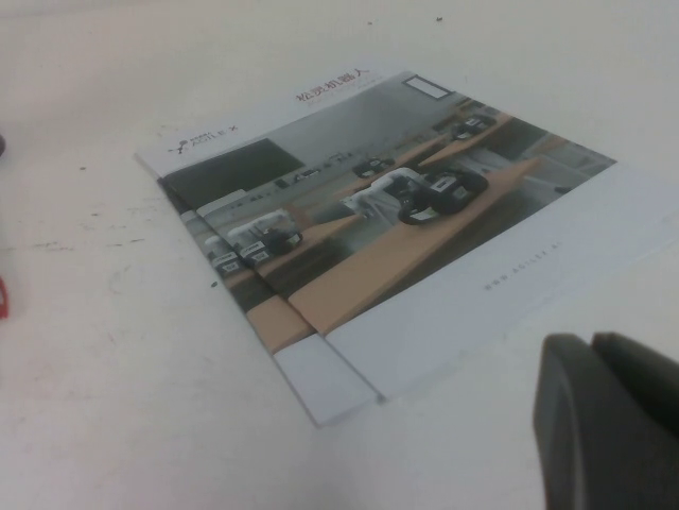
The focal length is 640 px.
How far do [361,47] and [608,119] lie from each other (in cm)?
23.3

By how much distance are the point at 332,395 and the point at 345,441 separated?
0.02 m

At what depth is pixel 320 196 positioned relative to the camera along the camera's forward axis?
1.308 feet

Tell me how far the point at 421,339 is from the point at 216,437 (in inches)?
4.01

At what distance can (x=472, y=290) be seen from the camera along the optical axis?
31.8 centimetres

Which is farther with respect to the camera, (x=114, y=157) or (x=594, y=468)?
(x=114, y=157)

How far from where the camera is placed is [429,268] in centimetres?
33.5

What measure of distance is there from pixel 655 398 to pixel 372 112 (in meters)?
0.41

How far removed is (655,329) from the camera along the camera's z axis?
0.29 metres

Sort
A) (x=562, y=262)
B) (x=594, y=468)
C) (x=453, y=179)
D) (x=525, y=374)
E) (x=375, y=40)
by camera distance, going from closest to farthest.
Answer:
(x=594, y=468), (x=525, y=374), (x=562, y=262), (x=453, y=179), (x=375, y=40)

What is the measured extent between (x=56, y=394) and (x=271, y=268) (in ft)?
0.40

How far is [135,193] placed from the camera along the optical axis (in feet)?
1.41

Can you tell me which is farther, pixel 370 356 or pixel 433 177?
pixel 433 177

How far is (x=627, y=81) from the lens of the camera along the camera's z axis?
460 mm

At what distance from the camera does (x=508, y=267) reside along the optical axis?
32.8 cm

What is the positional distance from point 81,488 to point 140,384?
2.11 inches

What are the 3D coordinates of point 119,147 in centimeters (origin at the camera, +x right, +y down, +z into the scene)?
(-15.9, -8.6, 48.4)

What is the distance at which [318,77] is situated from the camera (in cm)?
53.3

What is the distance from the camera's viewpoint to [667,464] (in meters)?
0.07

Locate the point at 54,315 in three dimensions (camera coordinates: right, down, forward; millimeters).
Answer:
(-149, 28, 348)

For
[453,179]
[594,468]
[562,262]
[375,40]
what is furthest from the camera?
[375,40]

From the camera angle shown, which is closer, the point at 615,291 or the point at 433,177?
the point at 615,291

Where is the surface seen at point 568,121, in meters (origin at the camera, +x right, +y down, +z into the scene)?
(0.157, -0.093, 0.429)
